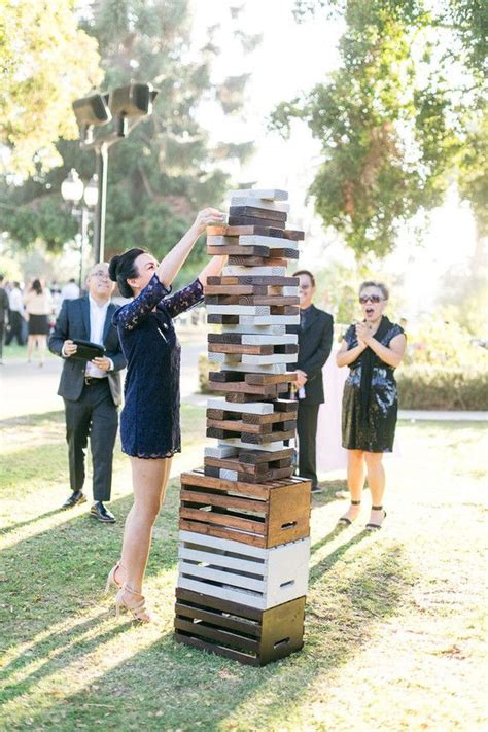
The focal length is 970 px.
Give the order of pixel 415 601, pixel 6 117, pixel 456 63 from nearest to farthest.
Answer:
1. pixel 415 601
2. pixel 456 63
3. pixel 6 117

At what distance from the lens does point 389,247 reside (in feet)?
52.3

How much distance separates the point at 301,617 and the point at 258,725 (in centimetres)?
99

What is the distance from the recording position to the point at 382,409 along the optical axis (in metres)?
7.62

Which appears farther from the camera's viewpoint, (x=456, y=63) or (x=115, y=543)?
(x=456, y=63)

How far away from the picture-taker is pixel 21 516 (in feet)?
25.7

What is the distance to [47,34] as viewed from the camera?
41.6 ft

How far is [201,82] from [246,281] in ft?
128

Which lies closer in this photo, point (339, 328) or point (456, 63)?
point (456, 63)

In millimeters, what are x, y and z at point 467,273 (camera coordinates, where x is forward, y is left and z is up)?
(63750, -14712, 6088)

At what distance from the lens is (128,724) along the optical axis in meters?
4.04

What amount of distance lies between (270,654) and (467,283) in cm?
5787

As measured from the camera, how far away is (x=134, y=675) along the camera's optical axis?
4.56 metres

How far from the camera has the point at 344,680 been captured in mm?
4598

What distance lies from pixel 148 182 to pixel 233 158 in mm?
4117

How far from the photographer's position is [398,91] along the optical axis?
42.0 feet

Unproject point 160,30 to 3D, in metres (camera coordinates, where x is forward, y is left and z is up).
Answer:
(41.31, 3.57, 14.29)

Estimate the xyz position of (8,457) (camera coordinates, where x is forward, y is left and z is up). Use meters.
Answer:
(10.69, 2.59, -1.01)

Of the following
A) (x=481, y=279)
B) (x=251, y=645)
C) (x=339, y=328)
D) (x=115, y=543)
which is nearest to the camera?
(x=251, y=645)

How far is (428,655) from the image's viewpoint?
5.01 m

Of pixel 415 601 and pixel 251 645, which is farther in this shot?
pixel 415 601

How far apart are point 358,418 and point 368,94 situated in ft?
22.8

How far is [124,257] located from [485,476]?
654 cm
